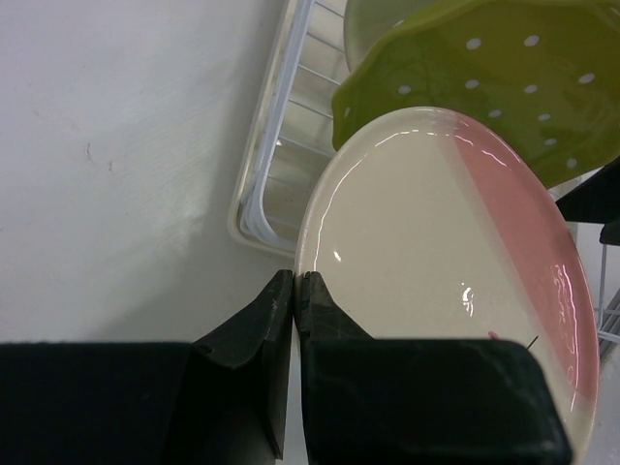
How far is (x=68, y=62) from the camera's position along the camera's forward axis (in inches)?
10.52

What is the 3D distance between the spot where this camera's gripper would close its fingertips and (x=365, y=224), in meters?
0.042

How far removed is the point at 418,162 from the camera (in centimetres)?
19.6

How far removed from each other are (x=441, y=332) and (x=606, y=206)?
0.575 feet

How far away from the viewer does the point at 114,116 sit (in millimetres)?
276

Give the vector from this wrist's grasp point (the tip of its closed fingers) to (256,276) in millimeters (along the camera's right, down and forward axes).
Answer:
(-40, 25, 155)

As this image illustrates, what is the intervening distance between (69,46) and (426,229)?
27.6 centimetres

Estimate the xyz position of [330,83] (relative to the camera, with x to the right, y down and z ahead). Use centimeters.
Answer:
(1.6, -12.2, 32.9)

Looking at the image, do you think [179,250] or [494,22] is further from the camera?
[179,250]

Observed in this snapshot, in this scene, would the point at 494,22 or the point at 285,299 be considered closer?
the point at 285,299

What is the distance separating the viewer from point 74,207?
257 mm

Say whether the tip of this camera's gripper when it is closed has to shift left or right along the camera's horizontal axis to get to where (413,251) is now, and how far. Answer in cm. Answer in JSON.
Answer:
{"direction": "right", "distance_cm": 5.6}

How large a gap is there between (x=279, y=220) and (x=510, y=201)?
0.526ft

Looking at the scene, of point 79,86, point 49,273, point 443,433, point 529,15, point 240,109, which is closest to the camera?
point 443,433

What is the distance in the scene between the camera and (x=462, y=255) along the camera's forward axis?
20.7 centimetres

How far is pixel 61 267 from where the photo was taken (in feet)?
0.813

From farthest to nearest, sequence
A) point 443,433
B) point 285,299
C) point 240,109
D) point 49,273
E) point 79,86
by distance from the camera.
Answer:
point 240,109 > point 79,86 > point 49,273 > point 285,299 > point 443,433

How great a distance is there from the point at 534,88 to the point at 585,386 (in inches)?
6.96

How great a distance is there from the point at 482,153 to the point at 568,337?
0.123 meters

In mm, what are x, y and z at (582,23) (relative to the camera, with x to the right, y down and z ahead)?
(129, -95, 181)

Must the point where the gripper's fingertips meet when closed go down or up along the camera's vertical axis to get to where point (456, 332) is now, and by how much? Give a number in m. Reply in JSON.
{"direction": "down", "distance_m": 0.040}

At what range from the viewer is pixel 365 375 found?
3.1cm

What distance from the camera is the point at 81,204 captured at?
10.19 inches

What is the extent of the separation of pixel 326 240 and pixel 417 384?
0.130 meters

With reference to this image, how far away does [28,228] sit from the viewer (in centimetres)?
24.4

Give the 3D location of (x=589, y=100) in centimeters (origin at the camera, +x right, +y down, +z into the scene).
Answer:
(16.5, -7.3, 22.3)
